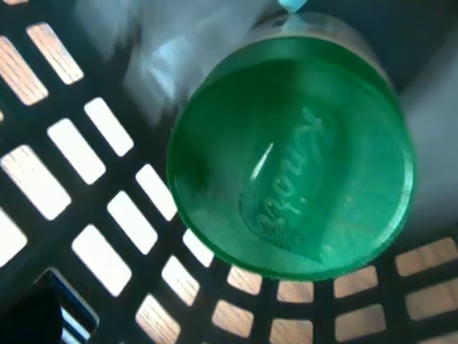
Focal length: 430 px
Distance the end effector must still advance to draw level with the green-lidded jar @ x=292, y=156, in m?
0.029
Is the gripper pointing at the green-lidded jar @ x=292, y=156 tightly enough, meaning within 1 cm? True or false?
false
